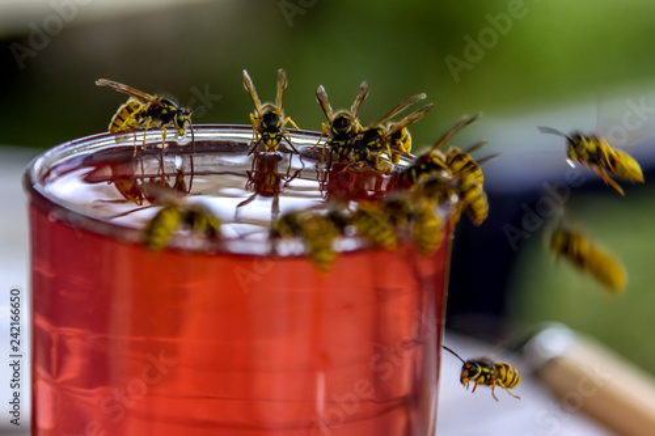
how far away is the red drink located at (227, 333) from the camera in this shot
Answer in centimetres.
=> Somewhere near 20.9 cm.
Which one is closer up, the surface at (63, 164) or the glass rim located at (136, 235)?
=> The glass rim located at (136, 235) is nearer the lens.
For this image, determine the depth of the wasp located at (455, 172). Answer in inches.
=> About 9.8 in from the camera.
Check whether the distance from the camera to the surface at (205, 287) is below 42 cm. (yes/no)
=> Yes.
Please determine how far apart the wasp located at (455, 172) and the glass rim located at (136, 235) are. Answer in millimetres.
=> Somewhere around 64 mm.
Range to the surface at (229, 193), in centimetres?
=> Estimated at 24.7 cm.
